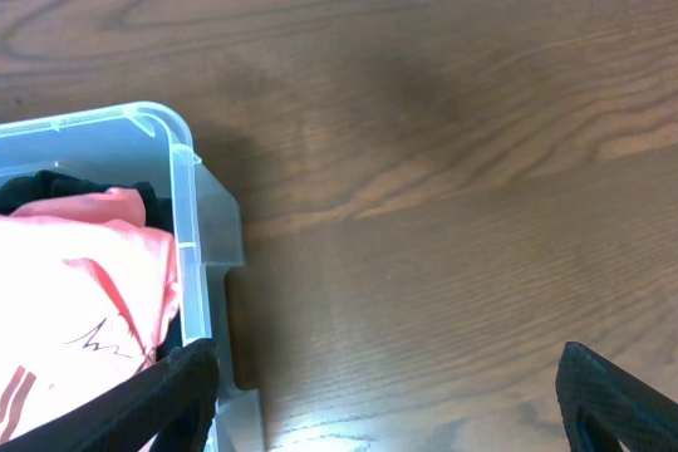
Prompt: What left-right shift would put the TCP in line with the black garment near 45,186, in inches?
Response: Left: 9 in

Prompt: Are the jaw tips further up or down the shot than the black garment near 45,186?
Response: Down

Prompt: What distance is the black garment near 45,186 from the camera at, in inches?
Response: 10 in

